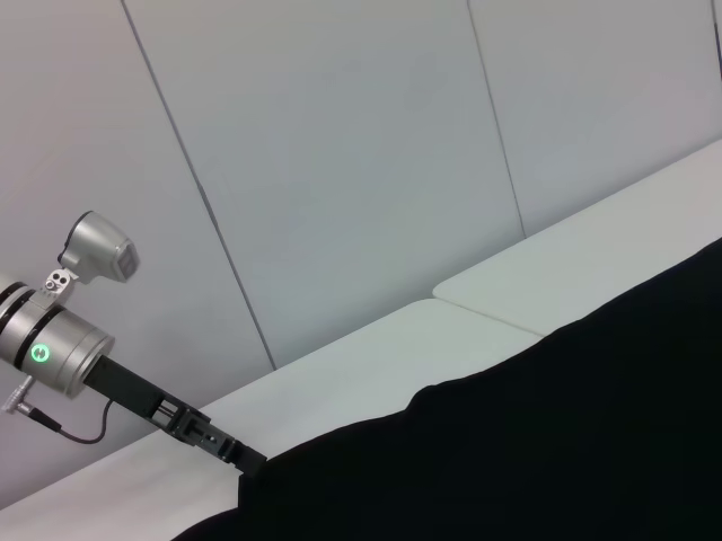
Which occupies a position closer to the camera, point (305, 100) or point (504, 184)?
point (305, 100)

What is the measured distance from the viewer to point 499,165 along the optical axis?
91.5 centimetres

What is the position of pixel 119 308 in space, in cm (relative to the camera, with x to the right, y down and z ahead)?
(-27.2, 4.0, 75.2)

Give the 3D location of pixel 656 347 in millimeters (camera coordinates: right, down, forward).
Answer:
(242, 64, 579)

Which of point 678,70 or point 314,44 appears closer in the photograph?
point 314,44

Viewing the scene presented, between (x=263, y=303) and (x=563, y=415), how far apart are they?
404 mm

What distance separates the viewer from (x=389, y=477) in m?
0.529

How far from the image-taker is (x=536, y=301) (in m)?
0.744

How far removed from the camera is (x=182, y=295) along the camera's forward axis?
776 millimetres

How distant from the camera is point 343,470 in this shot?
558mm

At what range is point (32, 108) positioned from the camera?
0.677 metres

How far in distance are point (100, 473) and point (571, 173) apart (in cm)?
71.0

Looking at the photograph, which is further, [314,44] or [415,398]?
[314,44]

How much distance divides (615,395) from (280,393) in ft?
1.168

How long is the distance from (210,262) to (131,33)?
25.2 centimetres

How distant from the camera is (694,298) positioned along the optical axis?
2.083 ft

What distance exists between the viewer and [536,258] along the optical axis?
858 millimetres

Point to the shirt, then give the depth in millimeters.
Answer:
(542, 452), 501 millimeters
